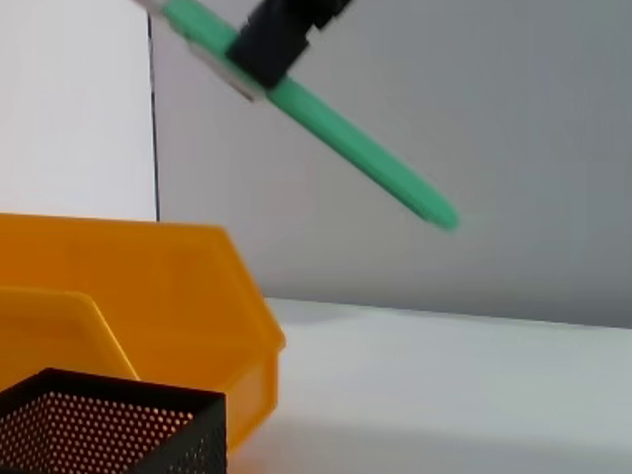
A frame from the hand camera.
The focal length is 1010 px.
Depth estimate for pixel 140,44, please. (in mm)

It's roughly 836 mm from the lens.

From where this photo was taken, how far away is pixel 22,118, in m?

Its depth is about 0.686 m.

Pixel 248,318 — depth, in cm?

The depth is 53.6 cm.

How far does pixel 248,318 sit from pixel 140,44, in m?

Just about 0.376 m.

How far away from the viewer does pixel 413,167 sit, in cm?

Depth: 81.4 cm.

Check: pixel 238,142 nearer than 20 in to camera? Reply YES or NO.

NO

